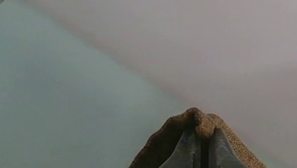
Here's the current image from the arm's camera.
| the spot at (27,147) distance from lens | 0.643 metres |
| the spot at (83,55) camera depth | 0.842 metres |
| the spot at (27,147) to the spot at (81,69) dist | 0.226 metres |
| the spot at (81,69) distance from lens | 0.812 metres |
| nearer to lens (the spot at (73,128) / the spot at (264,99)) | the spot at (73,128) |
